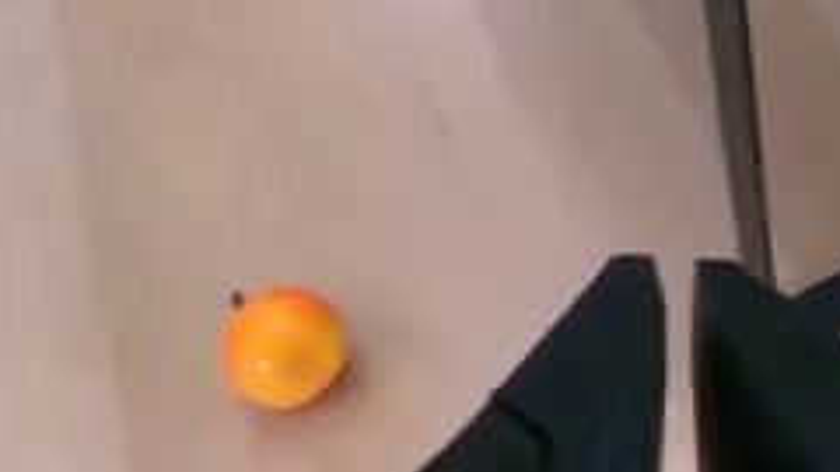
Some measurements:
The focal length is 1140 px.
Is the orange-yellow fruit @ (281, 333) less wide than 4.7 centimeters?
Yes.
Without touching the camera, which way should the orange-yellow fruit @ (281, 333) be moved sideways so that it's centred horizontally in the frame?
Right.
